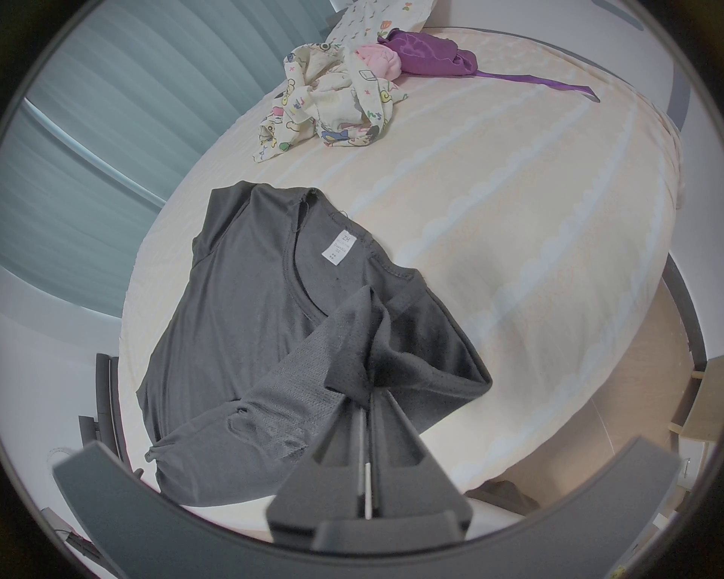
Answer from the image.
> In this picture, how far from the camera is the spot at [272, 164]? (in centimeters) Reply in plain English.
The camera sees the spot at [272, 164] at a depth of 28.7 centimetres.
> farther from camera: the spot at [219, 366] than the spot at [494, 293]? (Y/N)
Y.
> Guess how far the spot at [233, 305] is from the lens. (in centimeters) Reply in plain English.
The distance from the camera to the spot at [233, 305] is 20.3 centimetres.
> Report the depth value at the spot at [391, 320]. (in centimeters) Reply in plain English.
The spot at [391, 320] appears at a camera distance of 12.4 centimetres.
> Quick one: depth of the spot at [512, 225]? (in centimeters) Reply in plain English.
From the lens, the spot at [512, 225] is about 12.4 centimetres away.
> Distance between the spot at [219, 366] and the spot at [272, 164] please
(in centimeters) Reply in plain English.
The real-world distance between the spot at [219, 366] and the spot at [272, 164] is approximately 32.3 centimetres.
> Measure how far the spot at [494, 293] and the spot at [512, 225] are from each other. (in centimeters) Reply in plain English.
The direct distance between the spot at [494, 293] and the spot at [512, 225] works out to 5.9 centimetres.
